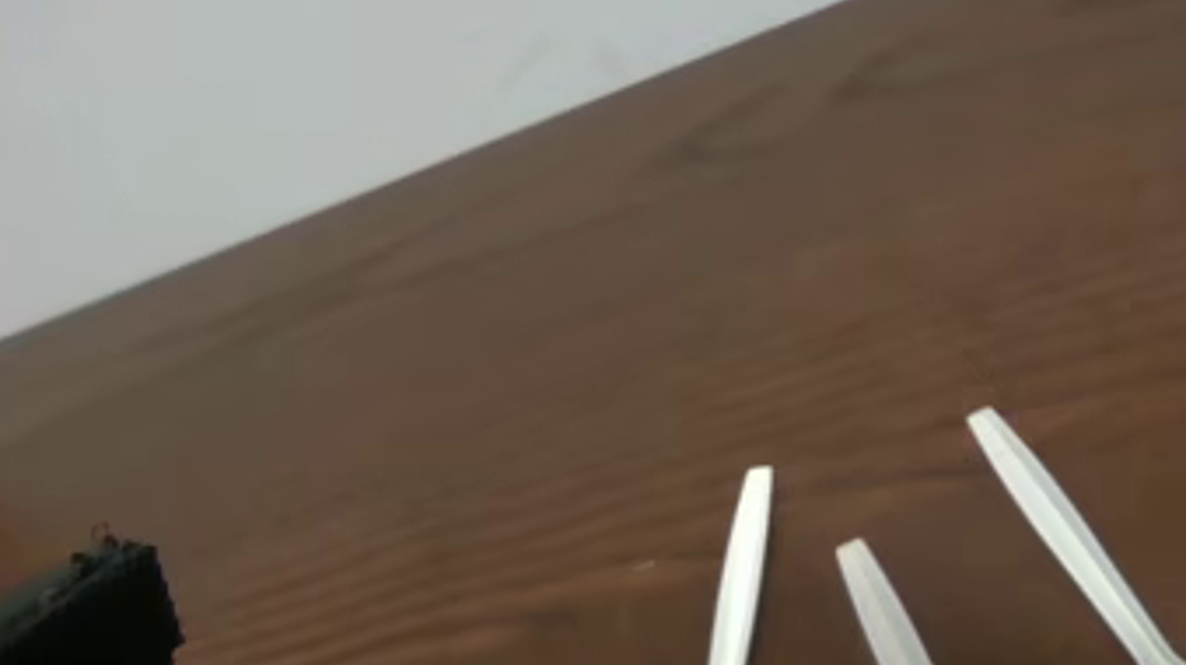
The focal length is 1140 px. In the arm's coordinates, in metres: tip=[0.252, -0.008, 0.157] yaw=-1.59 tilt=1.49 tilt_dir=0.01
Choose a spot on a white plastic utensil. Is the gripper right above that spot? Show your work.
White plastic utensil: at (904, 659)
Going straight down, the gripper lands: below the image
Gap right in the image ≈ -0.007 m
Gap up in the image ≈ 0.114 m
Image right, in the arm's axes = (cos(yaw), sin(yaw)) = (cos(-1.59), sin(-1.59)) = (-0.019, -1.000)
Image up, in the arm's axes = (-sin(yaw), cos(yaw)) = (1.000, -0.019)
Move = gap right * image right + gap up * image up = -0.007 * (-0.019, -1.000) + 0.114 * (1.000, -0.019) = (0.114, 0.005) m
Target = tip + move = (0.252, -0.008) + (0.114, 0.005) = (0.366, -0.003) m
Length of the move = sqrt(0.114^2 + 0.005^2) = 0.114 m
Lined up (within 0.02 m)? 0.114 >= 0.02, so no
